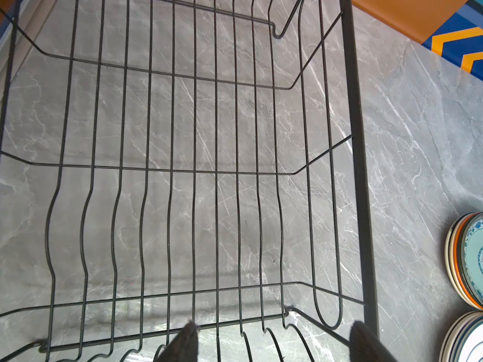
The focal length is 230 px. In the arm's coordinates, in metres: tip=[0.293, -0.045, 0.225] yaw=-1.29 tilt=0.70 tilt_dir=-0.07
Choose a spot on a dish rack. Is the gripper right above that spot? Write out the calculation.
Dish rack: at (169, 160)
Spot straight below the gripper: (225, 279)
Error right in the image ~ -0.074 m
Error up in the image ~ 0.138 m
Image right, in the arm's axes = (cos(yaw), sin(yaw)) = (cos(-1.29), sin(-1.29)) = (0.277, -0.961)
Image up, in the arm's axes = (-sin(yaw), cos(yaw)) = (0.961, 0.277)
Move = error right * image right + error up * image up = -0.074 * (0.277, -0.961) + 0.138 * (0.961, 0.277) = (0.112, 0.109) m
Target = tip + move = (0.293, -0.045) + (0.112, 0.109) = (0.405, 0.064) m
Length of the move = sqrt(0.112**2 + 0.109**2) = 0.156 m
Lined up (within 0.02 m)? 0.156 >= 0.02, so no
